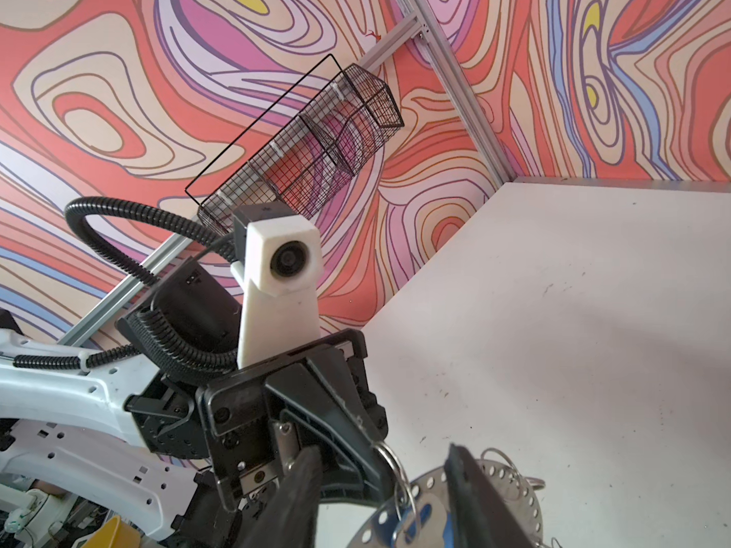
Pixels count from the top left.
### What's the distance between the surface at (x=401, y=14) and the keys at (x=425, y=546)?
1) 155.7 cm 2) 80.1 cm
2

### Let me check the distance from the surface at (x=191, y=346) to the surface at (x=674, y=423).
1) 39.7 cm 2) 14.6 cm 3) 65.4 cm 4) 24.1 cm
1

### Assess if the surface at (x=638, y=19) is at a larger distance from the camera than the keys at (x=425, y=546).
1) Yes 2) No
1

### Need depth of the surface at (x=191, y=346) from the camera.
1) 14.4 cm 2) 23.3 cm
2

### Is the surface at (x=371, y=285) located more distant from the camera compared to the surface at (x=674, y=423)?
1) No 2) Yes
2

### Identify whichever of the surface at (x=462, y=71) and the surface at (x=149, y=401) lies farther from the camera.
1) the surface at (x=149, y=401) 2) the surface at (x=462, y=71)
2

### What's the depth to the surface at (x=401, y=14)?
1) 16.6 cm 2) 67.7 cm 3) 26.6 cm 4) 42.4 cm
2

### Not the pixel distance, the real one: how far is the surface at (x=371, y=285) from the surface at (x=462, y=71)?
1) 14.6 cm 2) 47.5 cm 3) 32.0 cm 4) 21.6 cm
2

